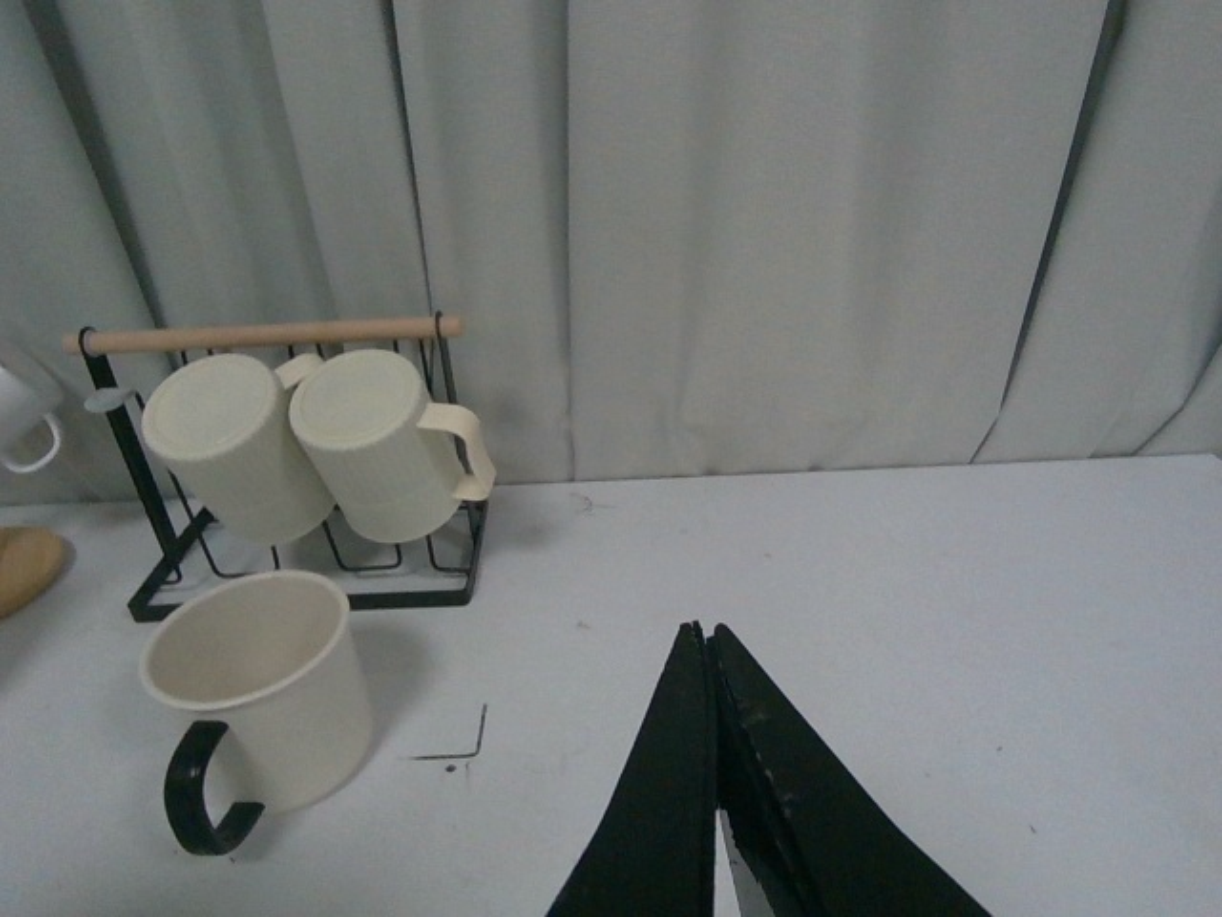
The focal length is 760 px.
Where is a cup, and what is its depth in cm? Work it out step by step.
Position in the image: (256, 663)
Opposite edges: (231, 583), (278, 810)
Apparent span = sqrt((278 - 231)^2 + (810 - 583)^2) = 232 px
Actual span: about 11.5 cm
Depth = focal length * actual span / apparent span = 760 * 11.5 / 232 = 37.7 cm
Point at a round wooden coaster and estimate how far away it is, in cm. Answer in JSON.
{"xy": [31, 553], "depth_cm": 55.9}
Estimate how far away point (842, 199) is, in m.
0.497
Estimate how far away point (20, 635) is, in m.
0.500
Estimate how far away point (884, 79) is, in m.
0.458
